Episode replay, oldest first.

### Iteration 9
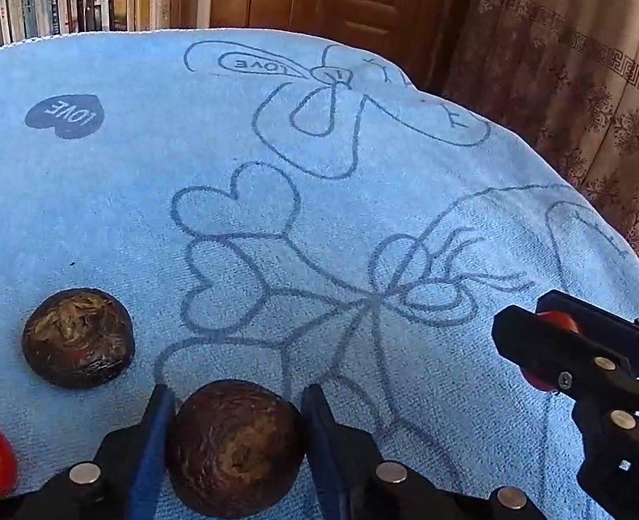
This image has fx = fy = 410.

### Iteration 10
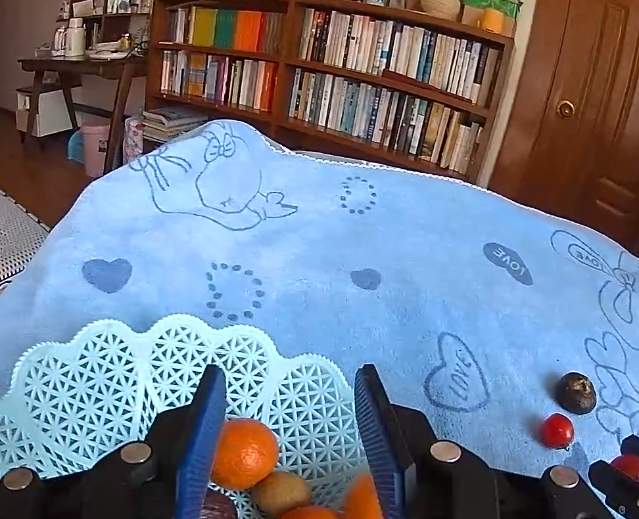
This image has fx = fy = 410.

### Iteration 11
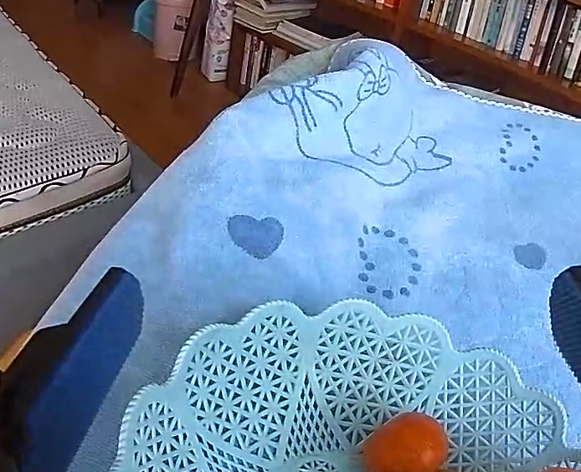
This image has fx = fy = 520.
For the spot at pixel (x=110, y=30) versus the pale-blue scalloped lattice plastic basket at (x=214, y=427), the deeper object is the spot at pixel (x=110, y=30).
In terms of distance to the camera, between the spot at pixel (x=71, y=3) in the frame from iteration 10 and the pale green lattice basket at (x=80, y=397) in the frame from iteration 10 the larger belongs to the spot at pixel (x=71, y=3) in the frame from iteration 10.
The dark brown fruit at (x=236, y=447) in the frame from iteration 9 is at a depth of 0.09m.
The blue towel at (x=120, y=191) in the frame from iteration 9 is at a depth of 0.20m.
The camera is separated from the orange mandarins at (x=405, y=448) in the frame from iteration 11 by 0.21m.
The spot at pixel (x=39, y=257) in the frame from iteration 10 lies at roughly 0.24m from the camera.
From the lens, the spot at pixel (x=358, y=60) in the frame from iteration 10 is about 1.37m away.
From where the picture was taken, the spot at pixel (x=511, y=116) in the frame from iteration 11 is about 0.53m away.
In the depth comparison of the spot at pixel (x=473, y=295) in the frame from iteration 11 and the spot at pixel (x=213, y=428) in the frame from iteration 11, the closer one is the spot at pixel (x=213, y=428) in the frame from iteration 11.
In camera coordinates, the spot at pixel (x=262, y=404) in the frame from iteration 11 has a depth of 0.23m.
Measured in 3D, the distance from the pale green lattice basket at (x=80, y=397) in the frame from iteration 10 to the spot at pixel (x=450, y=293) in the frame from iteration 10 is 0.33m.
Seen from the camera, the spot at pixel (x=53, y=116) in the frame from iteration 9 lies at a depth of 0.24m.
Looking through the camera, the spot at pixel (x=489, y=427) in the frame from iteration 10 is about 0.25m away.
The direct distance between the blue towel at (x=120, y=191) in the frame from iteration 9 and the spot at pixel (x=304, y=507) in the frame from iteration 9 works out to 0.18m.
